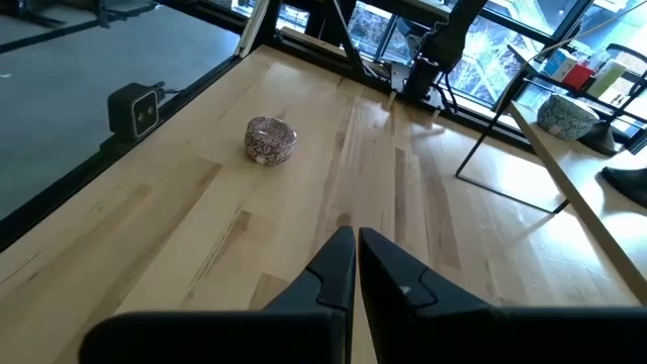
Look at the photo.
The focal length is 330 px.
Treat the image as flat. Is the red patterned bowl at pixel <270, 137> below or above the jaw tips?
above
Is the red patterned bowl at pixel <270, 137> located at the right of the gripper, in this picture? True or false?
false
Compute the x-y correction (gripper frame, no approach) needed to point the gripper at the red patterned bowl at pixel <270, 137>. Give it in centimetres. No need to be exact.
9 to the left, 3 down
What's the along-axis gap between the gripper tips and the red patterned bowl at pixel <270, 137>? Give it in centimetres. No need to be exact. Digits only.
30
